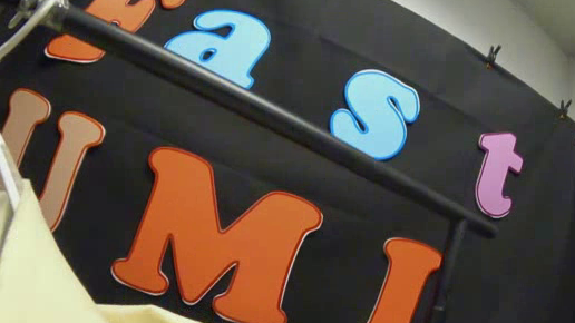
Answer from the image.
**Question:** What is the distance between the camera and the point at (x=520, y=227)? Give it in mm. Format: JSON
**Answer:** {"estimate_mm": 912}

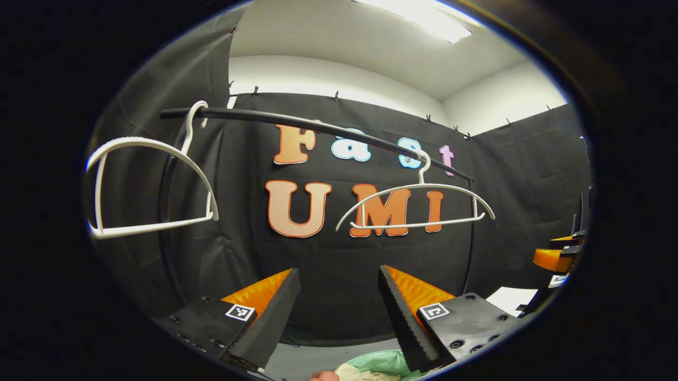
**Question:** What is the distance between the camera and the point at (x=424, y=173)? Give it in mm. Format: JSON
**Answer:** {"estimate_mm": 921}

